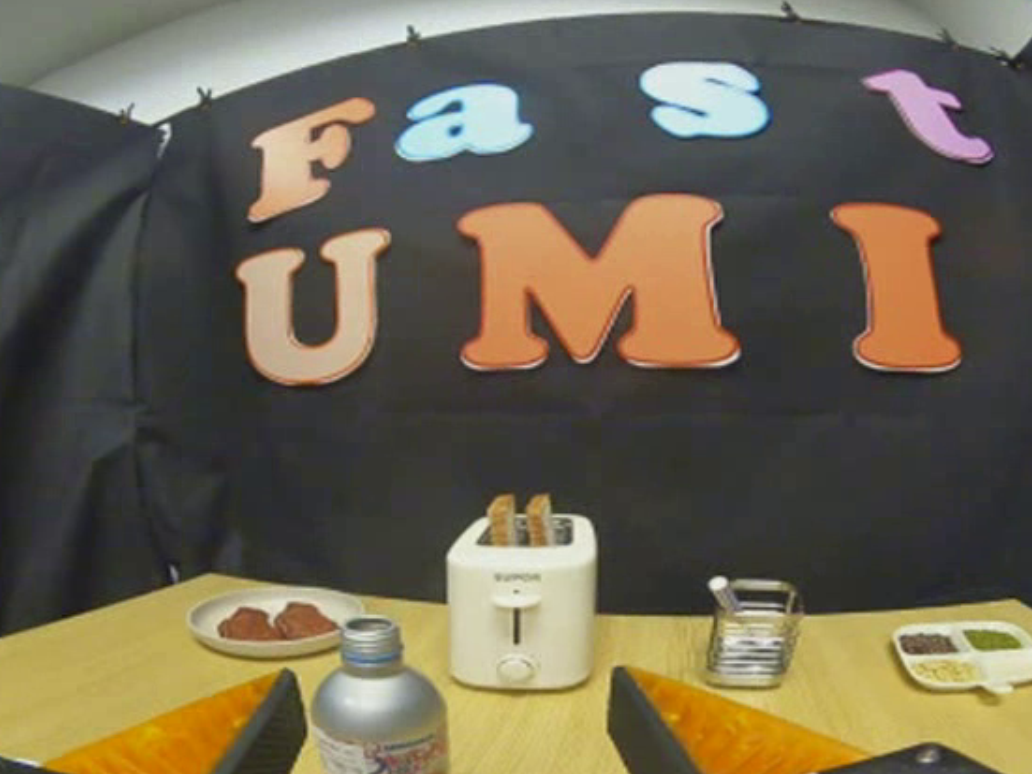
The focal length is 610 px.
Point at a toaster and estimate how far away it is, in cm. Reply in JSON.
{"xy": [517, 585], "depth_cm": 50.4}
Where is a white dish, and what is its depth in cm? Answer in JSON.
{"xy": [266, 598], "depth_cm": 78.2}
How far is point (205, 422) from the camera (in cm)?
106.0
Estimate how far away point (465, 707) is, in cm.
50.0
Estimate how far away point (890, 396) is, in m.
0.627
